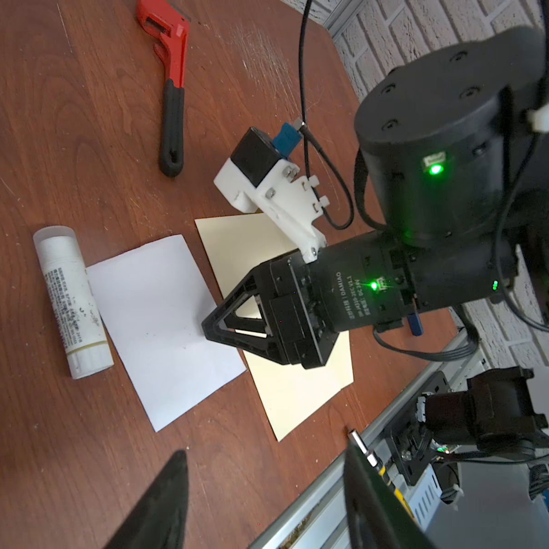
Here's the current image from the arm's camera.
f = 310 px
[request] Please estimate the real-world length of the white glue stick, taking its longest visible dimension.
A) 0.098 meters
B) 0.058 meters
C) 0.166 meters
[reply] A
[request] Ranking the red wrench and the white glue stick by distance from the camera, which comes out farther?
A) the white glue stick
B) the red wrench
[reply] B
